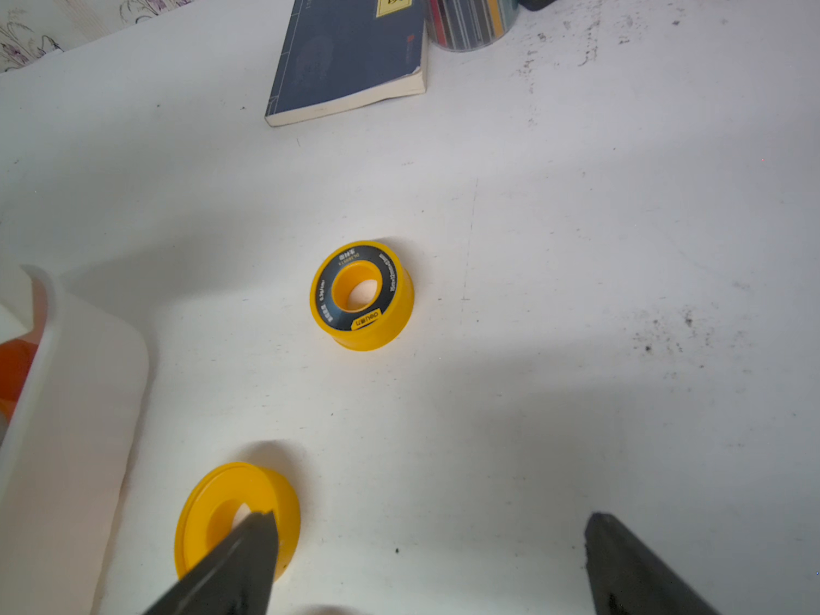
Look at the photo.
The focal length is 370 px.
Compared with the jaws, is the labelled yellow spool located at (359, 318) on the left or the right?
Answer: Left
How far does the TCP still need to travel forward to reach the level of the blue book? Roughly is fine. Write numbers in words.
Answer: Twenty-seven centimetres
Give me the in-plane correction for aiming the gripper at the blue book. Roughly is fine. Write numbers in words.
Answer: Left six centimetres; up thirteen centimetres
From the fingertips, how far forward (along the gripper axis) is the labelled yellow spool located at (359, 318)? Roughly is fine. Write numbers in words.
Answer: Eleven centimetres
